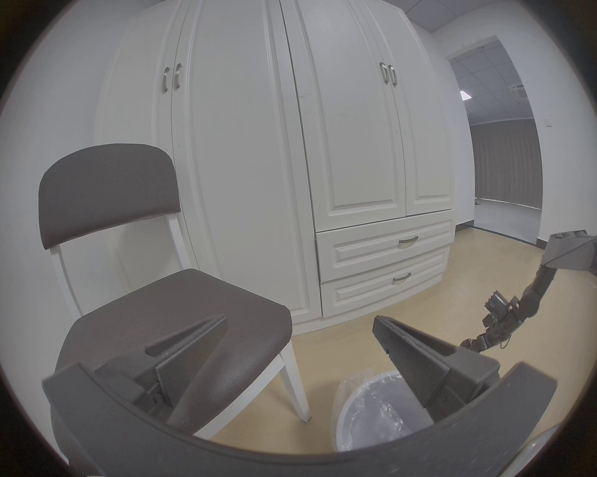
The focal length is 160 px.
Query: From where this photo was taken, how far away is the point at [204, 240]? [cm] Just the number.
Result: 46.0
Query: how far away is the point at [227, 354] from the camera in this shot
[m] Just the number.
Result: 0.133
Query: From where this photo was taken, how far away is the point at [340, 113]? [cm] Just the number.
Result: 43.4
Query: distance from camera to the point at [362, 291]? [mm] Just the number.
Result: 627
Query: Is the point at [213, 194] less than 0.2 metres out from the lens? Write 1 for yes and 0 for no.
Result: 0
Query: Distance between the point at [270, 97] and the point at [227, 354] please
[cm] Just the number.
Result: 60.1
